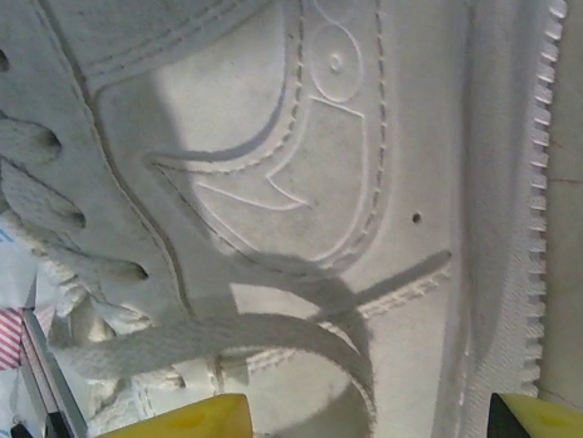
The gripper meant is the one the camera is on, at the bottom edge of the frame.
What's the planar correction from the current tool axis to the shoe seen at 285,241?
Left: 1.0 in / up: 0.1 in
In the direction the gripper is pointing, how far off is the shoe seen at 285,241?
About 2.7 in
